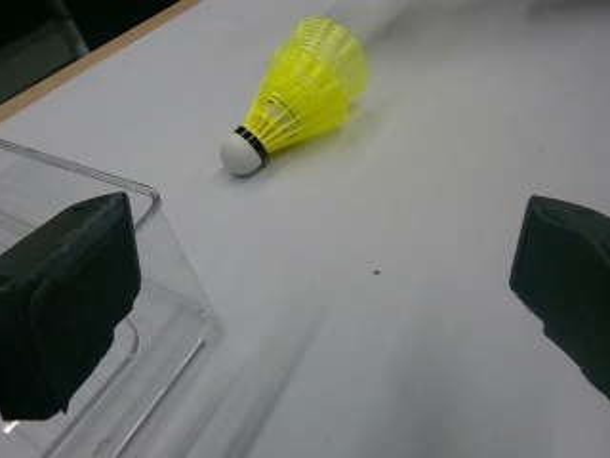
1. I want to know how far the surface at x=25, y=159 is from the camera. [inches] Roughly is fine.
7 inches
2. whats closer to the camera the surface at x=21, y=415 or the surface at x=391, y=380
The surface at x=21, y=415
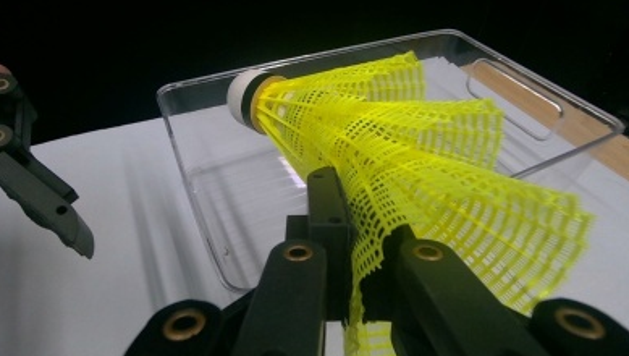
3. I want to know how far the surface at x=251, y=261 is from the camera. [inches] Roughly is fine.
9 inches
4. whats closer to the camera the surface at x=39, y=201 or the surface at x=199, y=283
The surface at x=39, y=201
